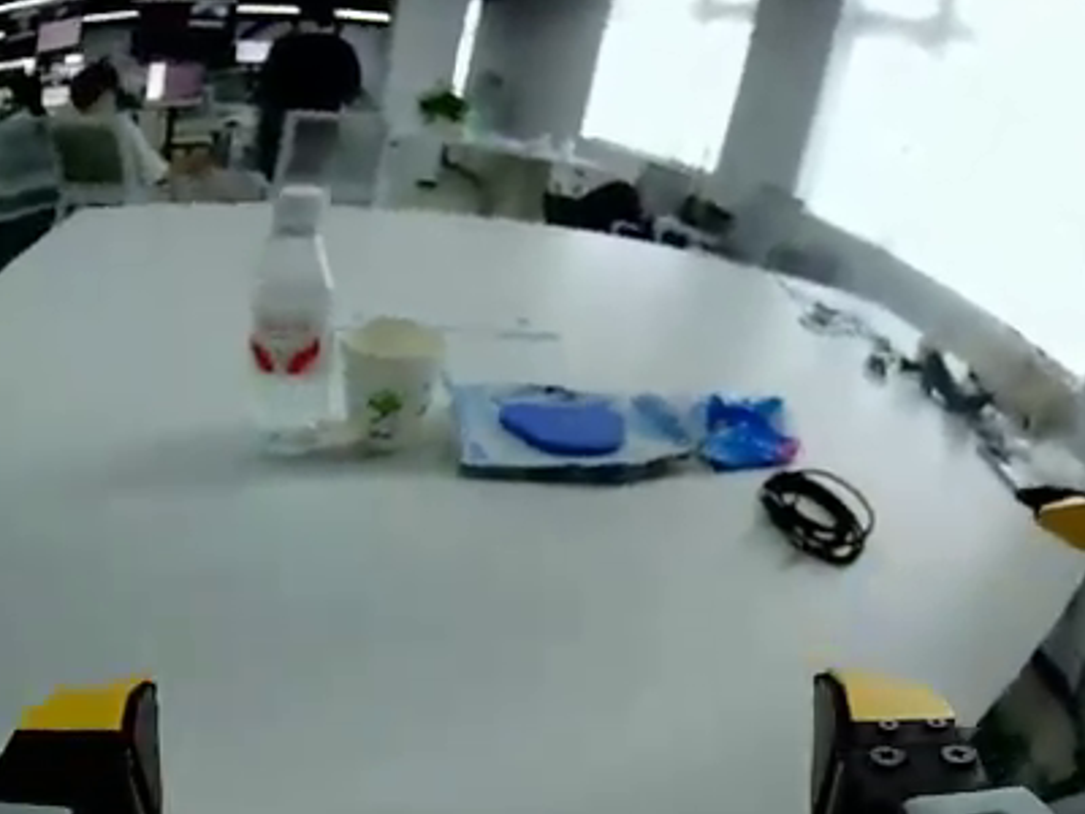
Prompt: How far does the paper cup seen at (391, 356) extend at its longest?
Response: 9.3cm or so.

Prompt: Quick check: width of the paper cup seen at (391, 356)?
Response: Probably around 5.8cm.

